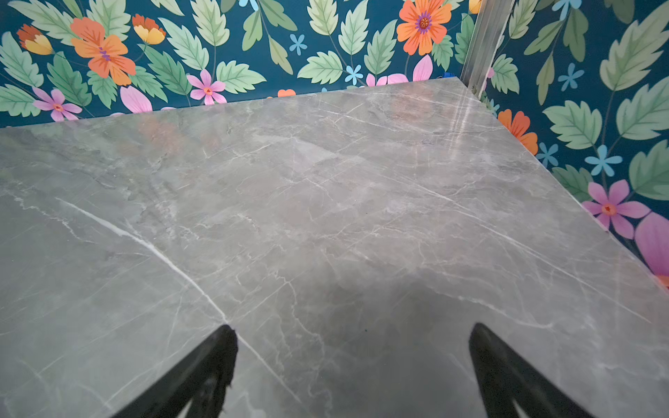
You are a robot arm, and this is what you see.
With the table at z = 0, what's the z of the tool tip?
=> 7.6 cm.
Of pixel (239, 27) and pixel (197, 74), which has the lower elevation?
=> Pixel (197, 74).
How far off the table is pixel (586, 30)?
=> 9.1 cm.
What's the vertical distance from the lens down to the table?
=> 18.0 cm.
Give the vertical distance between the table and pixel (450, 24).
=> 6.9 cm.
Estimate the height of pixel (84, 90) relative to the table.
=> 2.7 cm.
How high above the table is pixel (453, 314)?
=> 0.0 cm.
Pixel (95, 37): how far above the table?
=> 9.0 cm.
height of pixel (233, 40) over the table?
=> 7.3 cm.
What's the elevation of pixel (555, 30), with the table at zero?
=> 8.1 cm.
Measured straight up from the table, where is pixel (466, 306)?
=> 0.0 cm.
